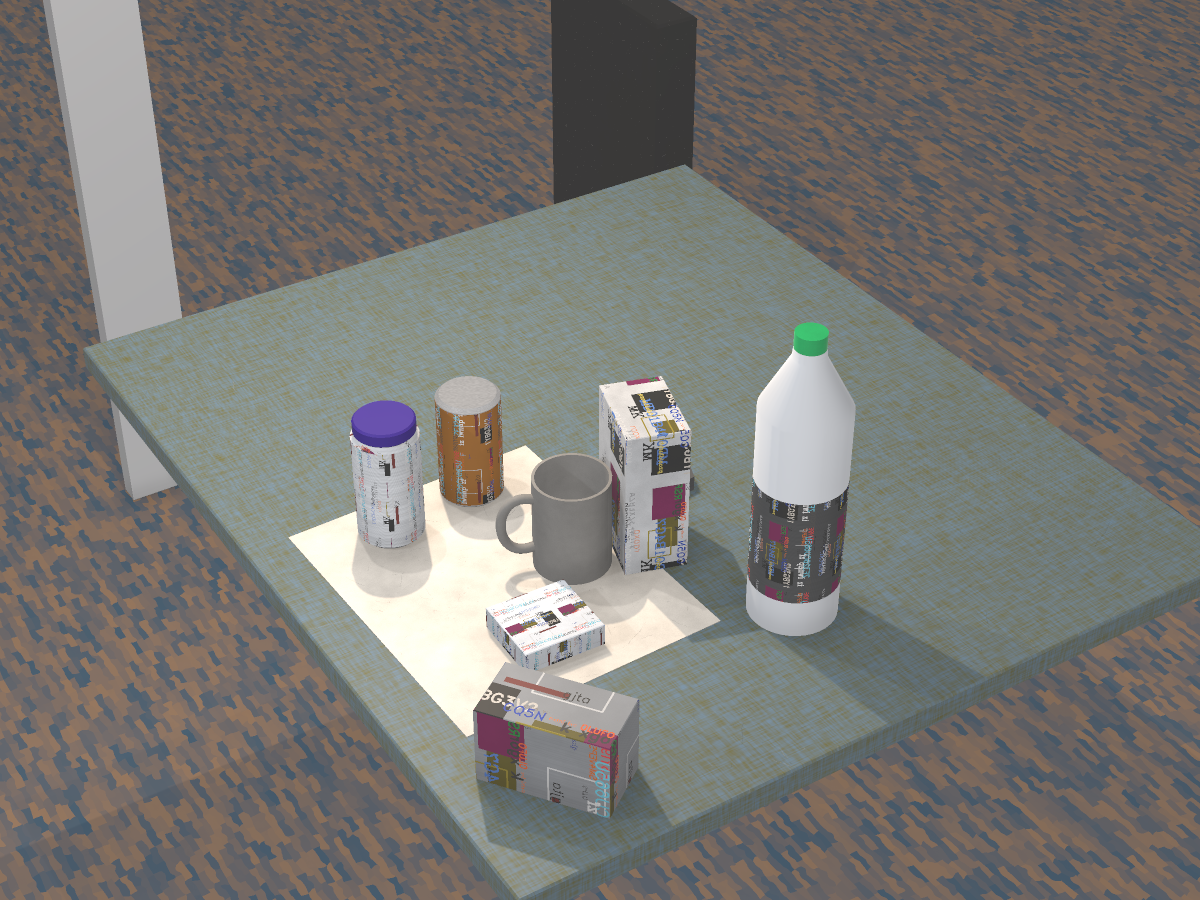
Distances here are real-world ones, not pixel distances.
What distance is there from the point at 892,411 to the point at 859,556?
0.259m

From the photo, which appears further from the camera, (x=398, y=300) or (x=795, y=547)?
(x=398, y=300)

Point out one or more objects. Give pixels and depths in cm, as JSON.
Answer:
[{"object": "can", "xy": [469, 441], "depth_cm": 202.5}]

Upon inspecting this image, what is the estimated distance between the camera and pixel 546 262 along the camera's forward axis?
8.124ft

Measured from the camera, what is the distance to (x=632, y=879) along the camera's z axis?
287.9cm

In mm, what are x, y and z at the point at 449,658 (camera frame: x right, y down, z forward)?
(-140, 193, 1891)

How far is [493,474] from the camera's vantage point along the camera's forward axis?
81.19 inches

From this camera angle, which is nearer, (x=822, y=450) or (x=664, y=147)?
(x=822, y=450)

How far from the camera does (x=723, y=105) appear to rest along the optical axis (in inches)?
191.22

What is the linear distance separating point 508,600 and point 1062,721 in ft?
4.869

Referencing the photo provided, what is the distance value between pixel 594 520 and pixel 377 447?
0.719 feet

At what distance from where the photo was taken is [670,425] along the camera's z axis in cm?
191.5

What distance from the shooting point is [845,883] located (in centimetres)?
287.4

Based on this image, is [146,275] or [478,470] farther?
[146,275]

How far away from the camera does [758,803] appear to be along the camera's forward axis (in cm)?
177.0

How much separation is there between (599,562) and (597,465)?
9.4cm

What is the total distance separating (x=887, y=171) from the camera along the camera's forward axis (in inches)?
180.67

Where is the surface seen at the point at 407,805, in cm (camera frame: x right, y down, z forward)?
(-28.3, 52.2, 299.6)
